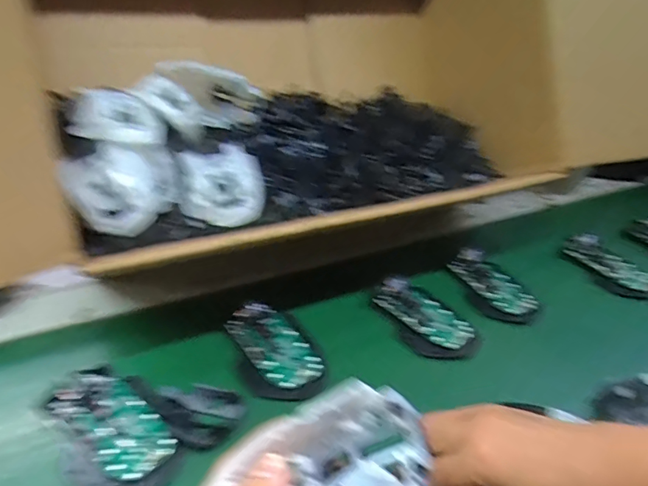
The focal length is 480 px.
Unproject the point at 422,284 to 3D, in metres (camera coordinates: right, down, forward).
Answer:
(0.110, 0.046, 0.538)

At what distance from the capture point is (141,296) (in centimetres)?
47.6

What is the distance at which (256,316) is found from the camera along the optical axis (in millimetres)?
448

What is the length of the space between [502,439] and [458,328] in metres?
0.181

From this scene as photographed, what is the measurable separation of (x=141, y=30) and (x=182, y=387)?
402 mm

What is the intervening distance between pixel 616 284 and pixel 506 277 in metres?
0.139

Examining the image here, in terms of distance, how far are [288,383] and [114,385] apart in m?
0.136

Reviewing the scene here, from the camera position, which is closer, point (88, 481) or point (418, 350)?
point (88, 481)

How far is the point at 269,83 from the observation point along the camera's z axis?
2.008ft

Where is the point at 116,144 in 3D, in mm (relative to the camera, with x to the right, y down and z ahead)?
(-166, -79, 387)

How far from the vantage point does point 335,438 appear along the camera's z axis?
0.257 meters

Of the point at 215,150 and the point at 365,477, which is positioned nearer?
the point at 365,477

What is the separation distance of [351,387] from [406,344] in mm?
224

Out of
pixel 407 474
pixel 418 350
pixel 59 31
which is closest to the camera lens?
pixel 407 474

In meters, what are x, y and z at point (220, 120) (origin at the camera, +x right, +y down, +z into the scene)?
(-0.117, -0.137, 0.543)

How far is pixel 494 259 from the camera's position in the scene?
58.3 cm

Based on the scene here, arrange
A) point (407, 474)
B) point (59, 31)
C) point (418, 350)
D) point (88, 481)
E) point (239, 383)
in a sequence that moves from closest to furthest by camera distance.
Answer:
point (407, 474), point (88, 481), point (239, 383), point (418, 350), point (59, 31)

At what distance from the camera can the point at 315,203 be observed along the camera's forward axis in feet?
1.589

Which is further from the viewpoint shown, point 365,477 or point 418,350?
point 418,350

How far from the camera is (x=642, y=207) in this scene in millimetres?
739

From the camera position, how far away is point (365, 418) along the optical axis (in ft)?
0.824

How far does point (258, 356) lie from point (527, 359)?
304 mm

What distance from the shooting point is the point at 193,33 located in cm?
56.5
